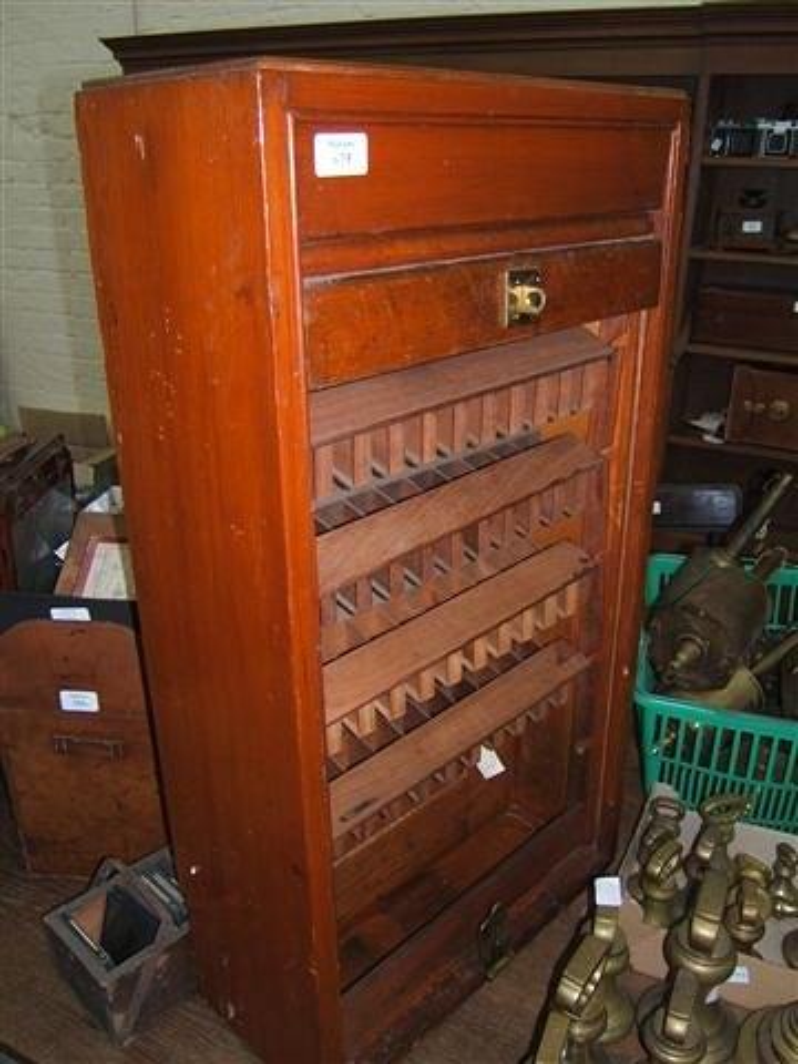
(1) From the camera, how far is the brass lock plate seen at (495,940)? (in m) No need to be exact. Leave out the unit.
Solution: 1.25
(2) What is the depth separation between the spot at (227,519) and the spot at (400,858), the farther of the two? (in m) No need to be exact. Leave out the unit.
Solution: 0.27
(3) What's the depth of the wooden box seen at (125,945) in this frame? (in m) No need to be exact. Leave out the unit.
Solution: 1.26
